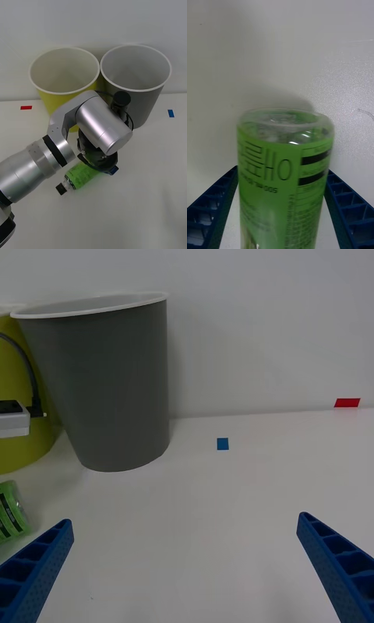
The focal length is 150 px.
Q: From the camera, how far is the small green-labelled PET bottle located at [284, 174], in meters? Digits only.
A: 0.078
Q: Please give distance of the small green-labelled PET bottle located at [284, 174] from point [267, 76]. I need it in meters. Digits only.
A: 0.083
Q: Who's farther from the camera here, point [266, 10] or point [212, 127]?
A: point [212, 127]
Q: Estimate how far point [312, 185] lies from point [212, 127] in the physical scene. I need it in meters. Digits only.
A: 0.108
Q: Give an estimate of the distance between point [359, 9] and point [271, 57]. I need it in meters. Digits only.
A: 0.070
